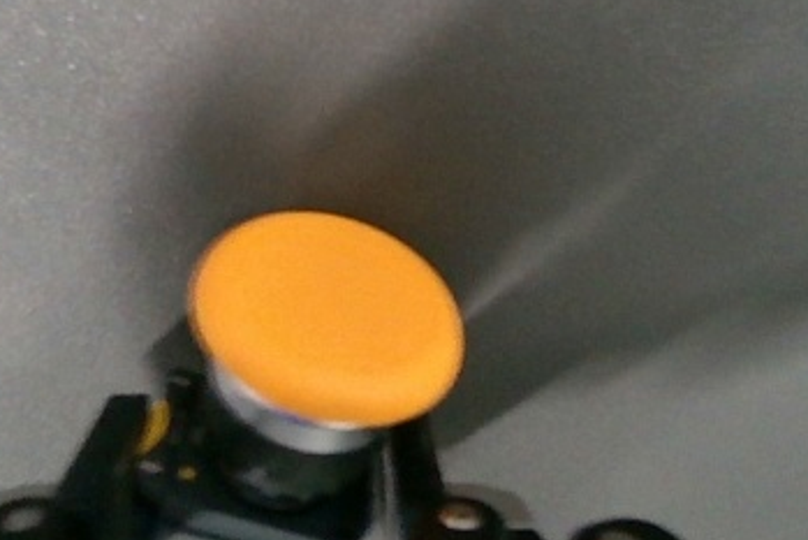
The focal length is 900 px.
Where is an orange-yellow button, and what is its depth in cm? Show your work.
Location: (316, 307)
Edges: (215, 242), (442, 393)
Span in the image = √((442 - 215)² + (393 - 242)²) = 273 px
True span ≈ 3.9 cm
Depth = focal length × true span / span in the image = 900 × 3.9 / 273 = 12.9 cm
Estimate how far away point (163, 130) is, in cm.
13.8
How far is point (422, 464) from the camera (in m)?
0.133
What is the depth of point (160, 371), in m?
0.161
